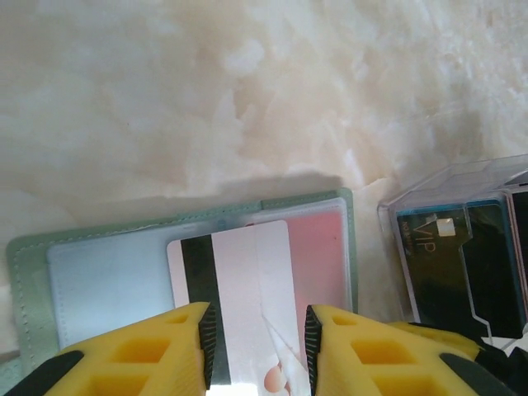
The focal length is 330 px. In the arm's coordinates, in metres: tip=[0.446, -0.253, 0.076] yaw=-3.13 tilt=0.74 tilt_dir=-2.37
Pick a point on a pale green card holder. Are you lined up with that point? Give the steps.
Pale green card holder: at (26, 252)
Going straight down, the gripper lands at: (195, 285)
Gap right in the image ≈ -0.059 m
Gap up in the image ≈ 0.017 m
Image right, in the arm's axes = (cos(yaw), sin(yaw)) = (cos(-3.13), sin(-3.13)) = (-1.000, -0.012)
Image up, in the arm's axes = (-sin(yaw), cos(yaw)) = (0.012, -1.000)
Move = gap right × image right + gap up × image up = -0.059 × (-1.000, -0.012) + 0.017 × (0.012, -1.000) = (0.059, -0.016) m
Goal = tip + move = (0.446, -0.253) + (0.059, -0.016) = (0.505, -0.269) m
Length of the move = √(0.059² + (-0.016)²) = 0.061 m
Lined up (within 0.02 m)? 0.061 ≥ 0.02, so no
